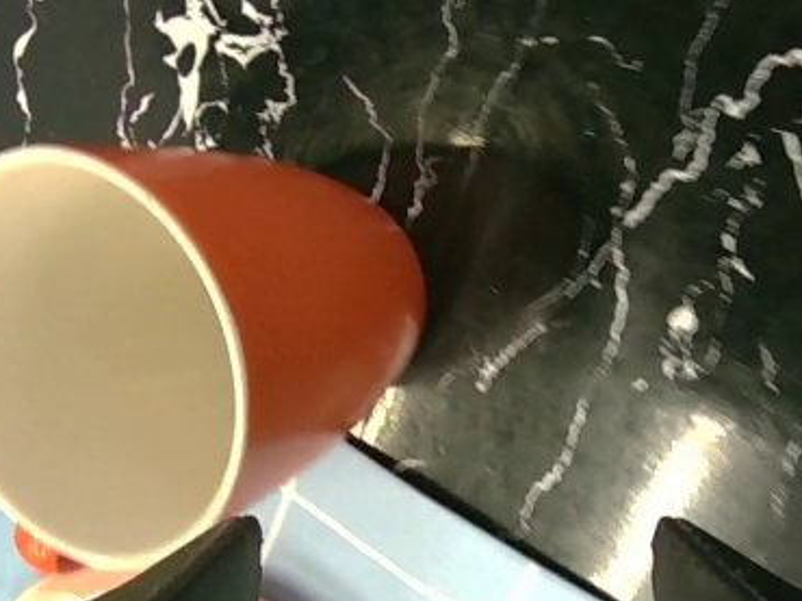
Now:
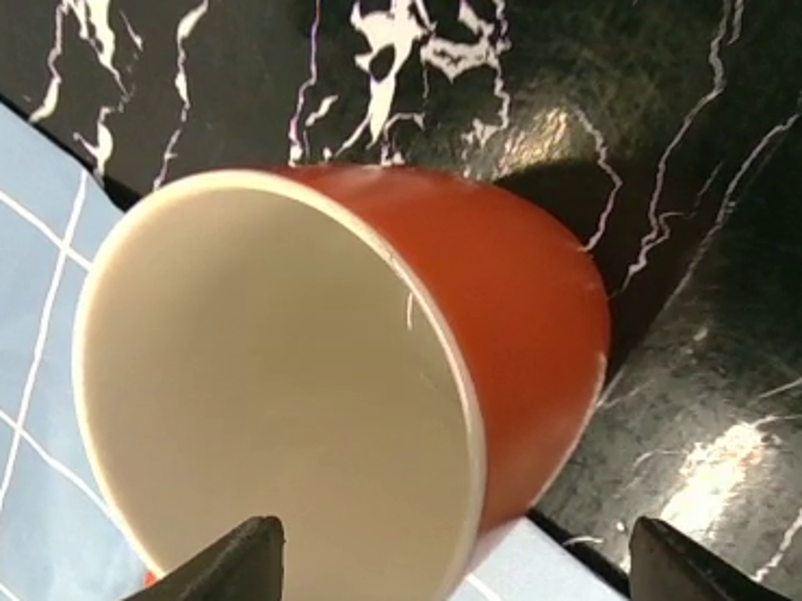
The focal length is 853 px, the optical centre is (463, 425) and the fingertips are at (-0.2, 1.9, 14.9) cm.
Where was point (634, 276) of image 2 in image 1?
[414, 218]
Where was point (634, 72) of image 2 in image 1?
[387, 41]
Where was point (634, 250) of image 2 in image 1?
[409, 195]
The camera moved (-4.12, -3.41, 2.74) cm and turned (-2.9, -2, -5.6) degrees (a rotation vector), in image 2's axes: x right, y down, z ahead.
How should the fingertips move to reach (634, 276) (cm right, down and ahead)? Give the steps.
In image 1: (414, 218)
Lens distortion: small
Without the rotation = (414, 218) rotated by (2.9, 2, 5.6) degrees = (466, 170)
Shift in x = 466 − 634 = -168 px
Pixels from centre = 466 − 463 = 3 px
Depth = (focal length × move right − pixels from centre × move ahead) ÷ shift = (853 × (-4.12) − 3 × 2.74) ÷ (-168) = (-3514.36 − 8.22) ÷ (-168) = -3522.58 ÷ (-168) = 21.0 cm
Right of the camera = (x − centre x) × depth ÷ focal length = (634 − 463) × 21.0 ÷ 853 = 4.2 cm
Down from the camera = (y − centre y) × depth ÷ focal length = (276 − 425) × 21.0 ÷ 853 = -3.7 cm
From the fingertips = (right, down, depth) − fingertips = (4.2, -3.7, 21.0) − (-0.2, 1.9, 14.9) = (4.4, -5.6, 6.1) cm
Between the fingers? no
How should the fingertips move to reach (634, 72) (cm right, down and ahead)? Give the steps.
In image 1: (387, 41)
Lens distortion: small
Without the rotation = (387, 41) rotated by (2.9, 2, 5.6) degrees = (456, -16)
Shift in x = 456 − 634 = -178 px
Pixels from centre = 456 − 463 = -7 px
Depth = (focal length × move right − pixels from centre × move ahead) ÷ shift = (853 × (-4.12) − (-7) × 2.74) ÷ (-178) = (-3514.36 − (-19.18)) ÷ (-178) = -3495.18 ÷ (-178) = 19.6 cm
Right of the camera = (x − centre x) × depth ÷ focal length = (634 − 463) × 19.6 ÷ 853 = 3.9 cm
Down from the camera = (y − centre y) × depth ÷ focal length = (72 − 425) × 19.6 ÷ 853 = -8.1 cm
From the fingertips = (right, down, depth) − fingertips = (3.9, -8.1, 19.6) − (-0.2, 1.9, 14.9) = (4.1, -10.0, 4.7) cm
Between the fingers? no
